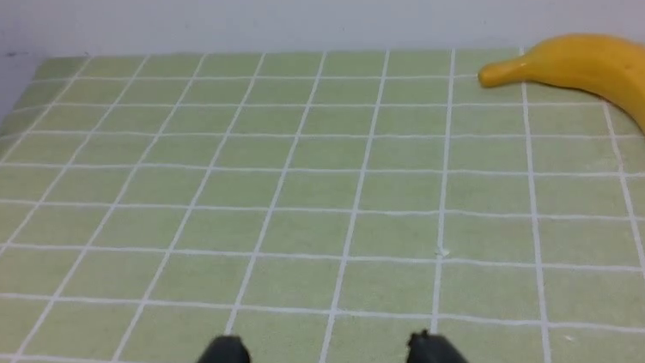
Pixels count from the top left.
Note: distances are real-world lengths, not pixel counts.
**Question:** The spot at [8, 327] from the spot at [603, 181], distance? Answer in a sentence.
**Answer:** From the spot at [8, 327] to the spot at [603, 181] it is 304 millimeters.

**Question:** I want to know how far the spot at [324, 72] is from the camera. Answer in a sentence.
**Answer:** The distance between the lens and the spot at [324, 72] is 539 millimeters.

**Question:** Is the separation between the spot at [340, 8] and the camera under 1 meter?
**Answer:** Yes.

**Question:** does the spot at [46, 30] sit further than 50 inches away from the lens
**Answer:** No.

